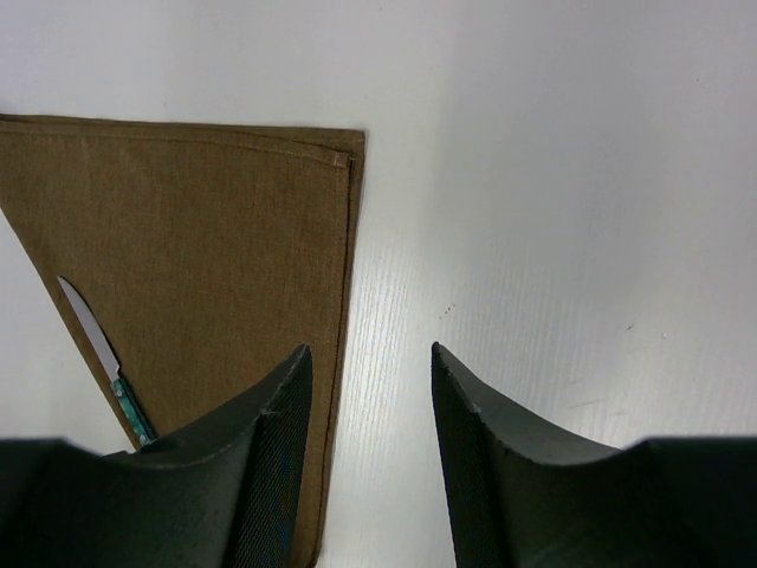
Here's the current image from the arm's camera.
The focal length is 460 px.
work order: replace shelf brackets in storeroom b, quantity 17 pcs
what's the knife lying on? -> the knife is on the brown cloth.
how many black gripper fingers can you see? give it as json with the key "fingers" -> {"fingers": 2}
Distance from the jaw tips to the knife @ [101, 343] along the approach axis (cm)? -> 15.5 centimeters
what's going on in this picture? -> a black gripper is above a white surface with a folded brown cloth and a green-handled knife on it.
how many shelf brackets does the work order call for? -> 17 pcs
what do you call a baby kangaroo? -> a joey
